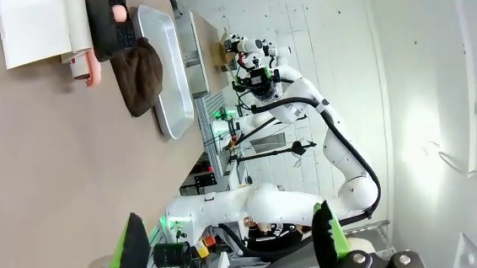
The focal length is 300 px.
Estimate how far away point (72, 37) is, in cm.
32.3
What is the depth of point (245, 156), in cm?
284.2
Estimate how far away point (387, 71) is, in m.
3.253
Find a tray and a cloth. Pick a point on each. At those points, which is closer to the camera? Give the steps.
Tray: pixel (153, 24), depth ≈ 84.9 cm
Cloth: pixel (136, 67), depth ≈ 61.7 cm
Depths: 61.7 < 84.9
Closer: cloth
